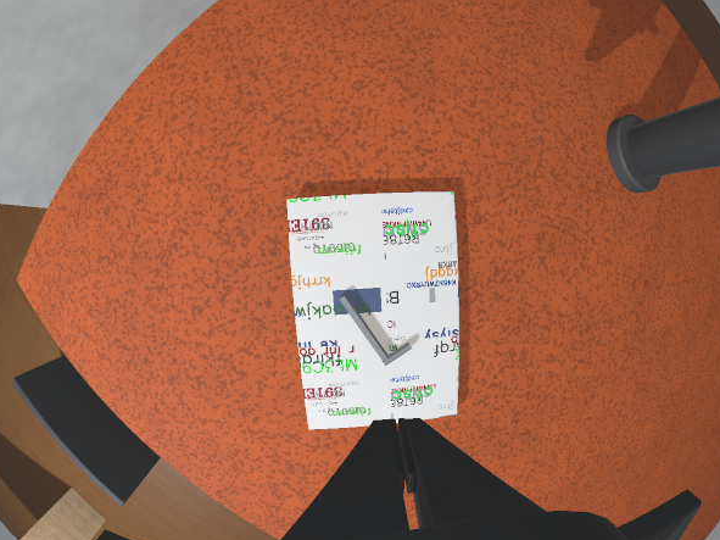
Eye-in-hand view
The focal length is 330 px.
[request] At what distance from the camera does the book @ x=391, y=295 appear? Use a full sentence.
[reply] The depth of the book @ x=391, y=295 is 25.8 centimeters.
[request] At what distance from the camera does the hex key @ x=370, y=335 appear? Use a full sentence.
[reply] The depth of the hex key @ x=370, y=335 is 25.4 centimeters.
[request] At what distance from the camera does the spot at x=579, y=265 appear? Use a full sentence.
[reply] The depth of the spot at x=579, y=265 is 27.7 centimeters.
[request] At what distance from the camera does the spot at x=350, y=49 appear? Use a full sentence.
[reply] The depth of the spot at x=350, y=49 is 25.1 centimeters.
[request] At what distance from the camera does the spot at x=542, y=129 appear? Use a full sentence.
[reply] The depth of the spot at x=542, y=129 is 26.6 centimeters.
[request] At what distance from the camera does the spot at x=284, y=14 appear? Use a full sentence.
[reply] The depth of the spot at x=284, y=14 is 24.4 centimeters.
